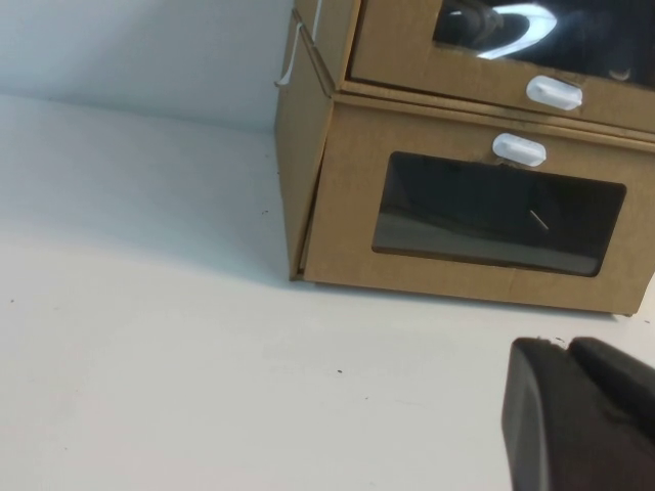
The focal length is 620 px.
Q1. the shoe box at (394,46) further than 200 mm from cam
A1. yes

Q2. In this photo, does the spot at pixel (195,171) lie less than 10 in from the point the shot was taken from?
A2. no

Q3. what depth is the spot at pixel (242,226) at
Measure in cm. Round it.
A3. 51 cm

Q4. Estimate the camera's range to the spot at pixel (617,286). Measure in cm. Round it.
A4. 49 cm

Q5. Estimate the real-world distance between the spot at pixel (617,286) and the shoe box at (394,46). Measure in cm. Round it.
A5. 26 cm

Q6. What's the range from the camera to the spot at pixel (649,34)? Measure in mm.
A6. 401 mm

